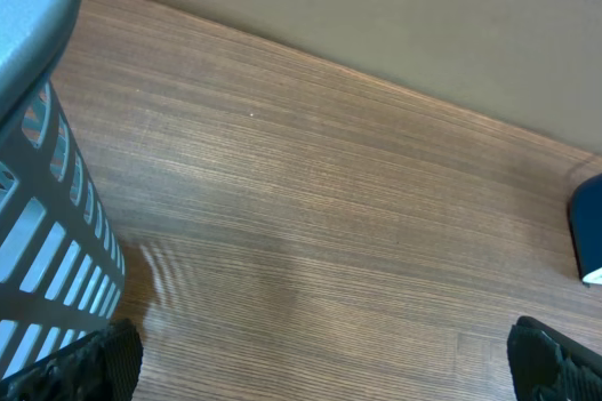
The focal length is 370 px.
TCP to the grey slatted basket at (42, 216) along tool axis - 47 mm
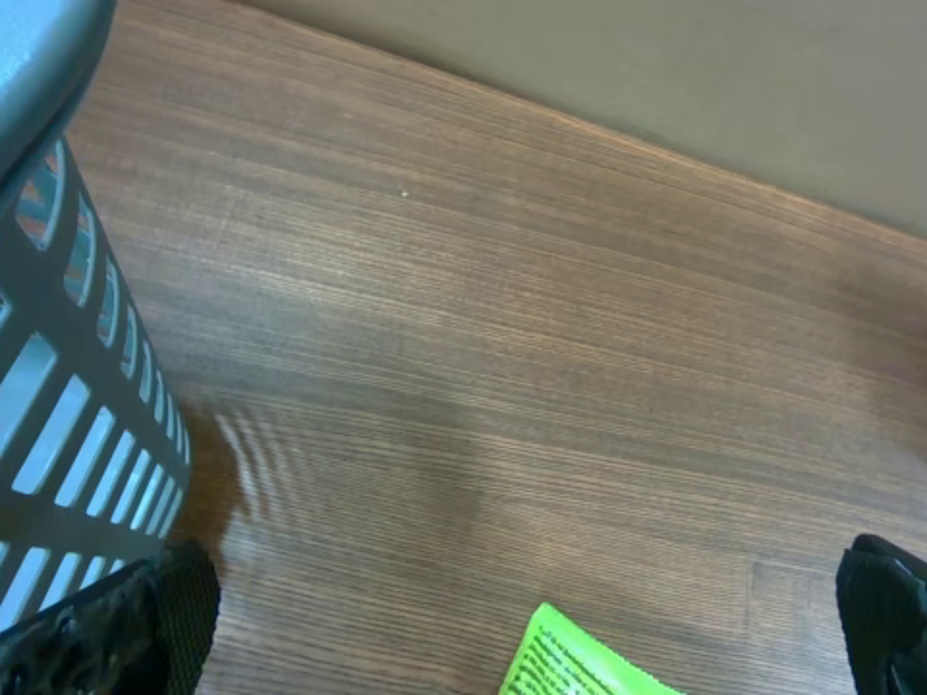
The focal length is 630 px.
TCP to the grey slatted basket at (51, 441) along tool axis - 47 mm
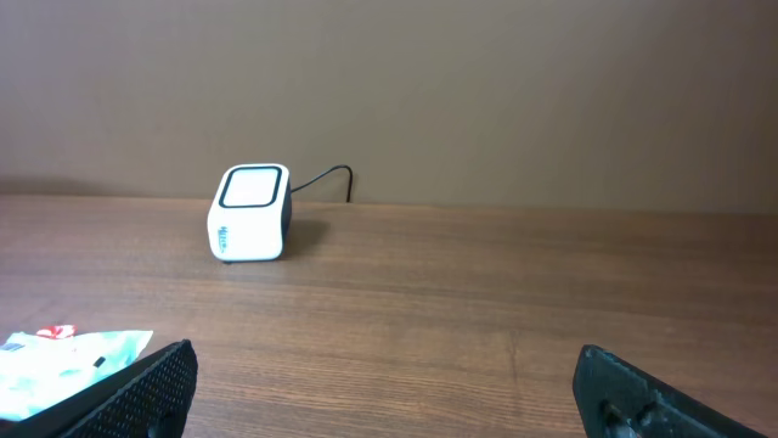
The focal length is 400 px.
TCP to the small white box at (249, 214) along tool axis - 357 mm
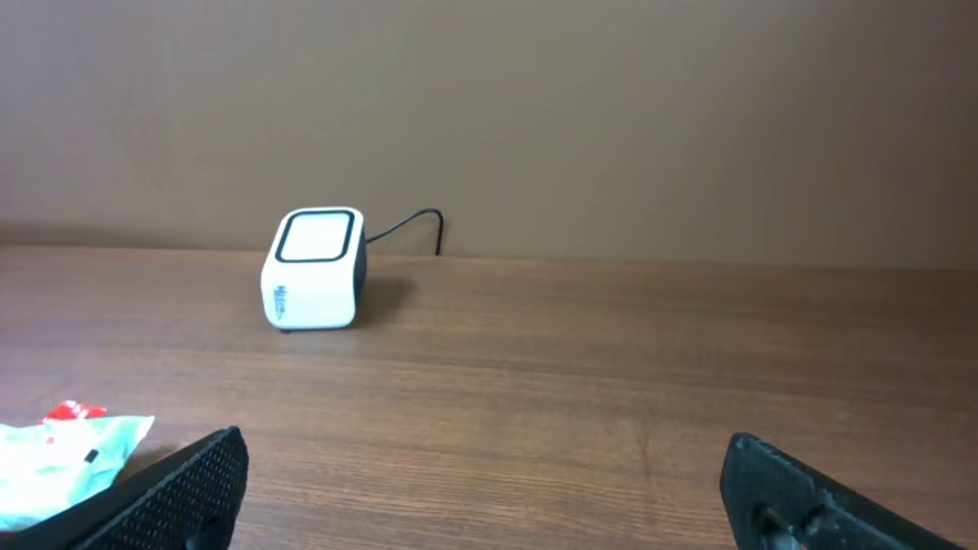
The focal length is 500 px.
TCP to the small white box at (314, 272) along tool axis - 356 mm
